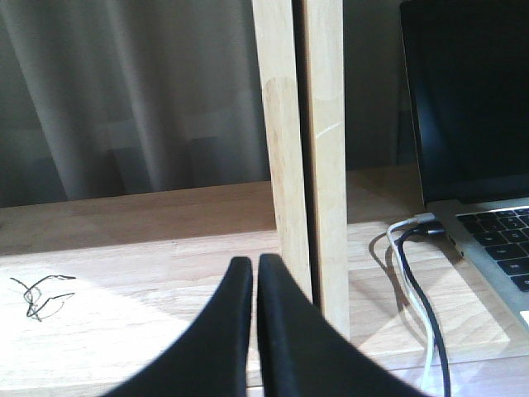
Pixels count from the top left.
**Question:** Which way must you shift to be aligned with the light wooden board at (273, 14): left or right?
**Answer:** right

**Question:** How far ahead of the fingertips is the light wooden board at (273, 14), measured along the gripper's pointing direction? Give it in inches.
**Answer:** 4.2

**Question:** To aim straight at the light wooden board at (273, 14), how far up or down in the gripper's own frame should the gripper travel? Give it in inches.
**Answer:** 2.9 up

